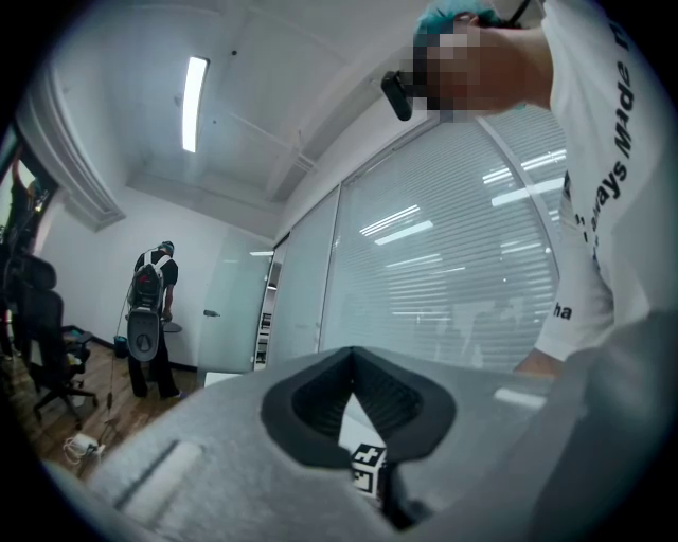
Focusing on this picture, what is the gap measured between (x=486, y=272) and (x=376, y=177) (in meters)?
0.964

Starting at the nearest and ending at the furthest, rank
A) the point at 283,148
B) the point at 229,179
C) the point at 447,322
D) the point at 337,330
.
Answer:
the point at 447,322 → the point at 337,330 → the point at 283,148 → the point at 229,179

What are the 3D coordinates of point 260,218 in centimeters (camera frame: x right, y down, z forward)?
(-144.7, -93.6, 262.0)

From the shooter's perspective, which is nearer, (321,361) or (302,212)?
(321,361)

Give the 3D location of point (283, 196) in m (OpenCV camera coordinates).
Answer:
(-1.081, -1.404, 2.763)

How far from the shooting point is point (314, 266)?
58.36 inches

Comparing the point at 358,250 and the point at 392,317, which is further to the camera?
the point at 358,250

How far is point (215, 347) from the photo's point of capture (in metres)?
1.775

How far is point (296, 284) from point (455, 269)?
1475 millimetres

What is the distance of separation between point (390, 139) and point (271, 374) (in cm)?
148.9

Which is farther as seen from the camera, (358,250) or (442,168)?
(358,250)

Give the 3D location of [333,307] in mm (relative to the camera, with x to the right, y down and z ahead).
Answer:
(-55, 271, 1147)

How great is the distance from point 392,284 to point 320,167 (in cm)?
190.5

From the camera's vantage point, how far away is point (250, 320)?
84.43 inches

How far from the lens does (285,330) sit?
166.9cm

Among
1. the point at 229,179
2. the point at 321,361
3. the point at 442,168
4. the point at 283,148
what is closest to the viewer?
the point at 321,361

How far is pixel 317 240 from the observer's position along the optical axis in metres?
1.549

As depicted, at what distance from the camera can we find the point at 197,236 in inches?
75.61

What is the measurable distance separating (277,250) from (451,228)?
2.528 m

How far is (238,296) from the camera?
2.128 meters

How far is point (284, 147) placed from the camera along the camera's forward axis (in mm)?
1881

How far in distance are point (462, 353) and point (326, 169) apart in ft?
6.811

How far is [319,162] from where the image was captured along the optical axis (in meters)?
2.007
